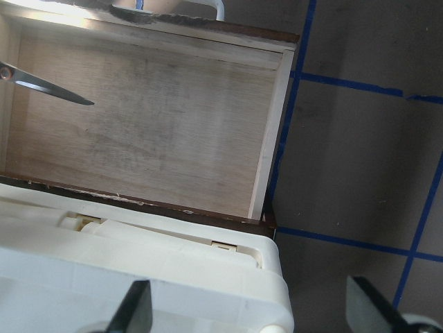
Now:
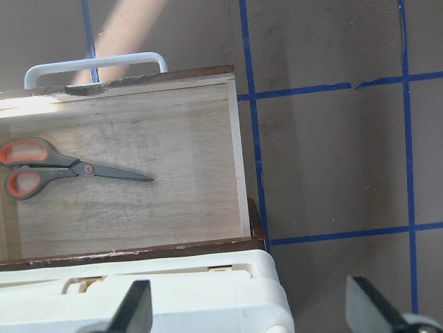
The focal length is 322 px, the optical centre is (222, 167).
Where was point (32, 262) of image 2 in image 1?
[30, 182]
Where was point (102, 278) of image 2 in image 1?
[101, 221]
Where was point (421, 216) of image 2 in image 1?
[424, 244]
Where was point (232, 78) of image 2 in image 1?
[292, 50]
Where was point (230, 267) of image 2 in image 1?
[235, 247]
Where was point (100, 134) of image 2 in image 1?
[132, 68]
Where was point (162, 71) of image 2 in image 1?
[218, 19]
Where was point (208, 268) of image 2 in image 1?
[212, 242]
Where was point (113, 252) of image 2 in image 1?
[117, 196]
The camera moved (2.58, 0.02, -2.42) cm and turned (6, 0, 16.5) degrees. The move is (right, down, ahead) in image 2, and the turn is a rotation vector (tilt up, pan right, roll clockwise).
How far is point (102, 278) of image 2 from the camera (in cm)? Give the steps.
Match in image 1: (101, 221)
Lens distortion: small
With the camera's turn undone = (101, 221) rotated by (-6, 0, -16.5) degrees = (123, 289)
Shift in x = 123 − 102 = 21 px
Pixels from centre = 123 − 222 = -99 px
Depth = (focal length × move right − pixels from centre × move ahead) / shift = (322 × 2.58 − (-99) × (-2.42)) / 21 = (830.76 − 239.58) / 21 = 591.18 / 21 = 28.2 cm
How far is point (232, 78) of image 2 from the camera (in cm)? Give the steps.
Match in image 1: (292, 50)
Lens distortion: small
With the camera's turn undone = (292, 50) rotated by (-6, 0, -16.5) degrees = (259, 72)
Shift in x = 259 − 232 = 27 px
Pixels from centre = 259 − 222 = 37 px
Depth = (focal length × move right − pixels from centre × move ahead) / shift = (322 × 2.58 − 37 × (-2.42)) / 27 = (830.76 − (-89.54)) / 27 = 920.3 / 27 = 34.1 cm
